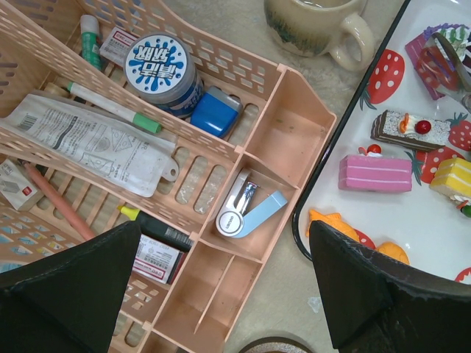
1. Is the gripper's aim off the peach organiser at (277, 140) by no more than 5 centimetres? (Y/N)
N
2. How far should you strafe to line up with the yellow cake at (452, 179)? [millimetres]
About 222 millimetres to the right, I think.
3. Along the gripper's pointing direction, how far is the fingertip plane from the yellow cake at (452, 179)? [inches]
That'd be 4.2 inches.
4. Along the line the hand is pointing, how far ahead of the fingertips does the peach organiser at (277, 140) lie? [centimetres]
About 16.9 centimetres along the axis.
